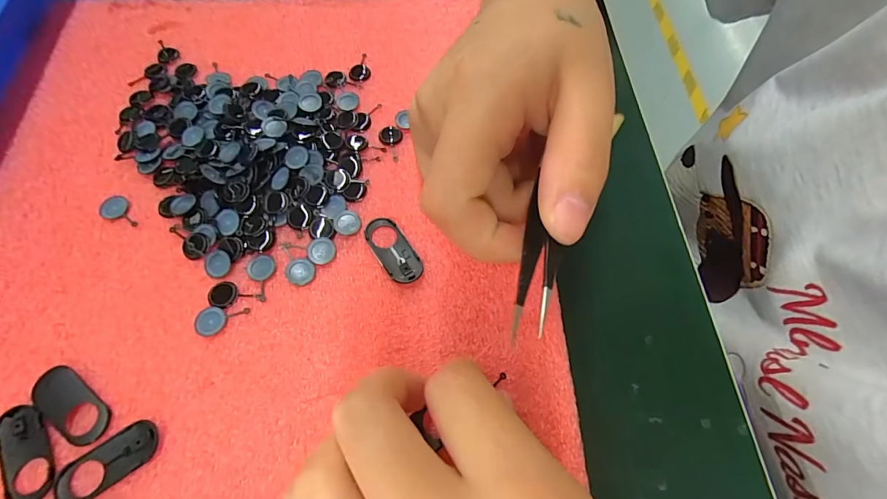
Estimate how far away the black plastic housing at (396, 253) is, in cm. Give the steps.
Endpoints: (373, 220), (414, 281)
Real size ≈ 3.0 cm
Size in the image = √((414 − 373)² + (281 − 220)²) = 73 px
Focal length ≈ 410 px
Depth = focal length × real size ÷ size in the image = 410 × 3.0 ÷ 73 = 16.8 cm
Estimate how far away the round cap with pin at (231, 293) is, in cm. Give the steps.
Endpoints: (207, 299), (264, 287)
Real size ≈ 2.2 cm
Size in the image = √((264 − 207)² + (299 − 287)²) = 58 px
Depth = focal length × real size ÷ size in the image = 410 × 2.2 ÷ 58 = 15.6 cm
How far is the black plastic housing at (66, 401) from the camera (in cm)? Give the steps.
Endpoints: (41, 374), (100, 438)
Real size ≈ 2.9 cm
Size in the image = √((100 − 41)² + (438 − 374)²) = 87 px
Depth = focal length × real size ÷ size in the image = 410 × 2.9 ÷ 87 = 13.7 cm
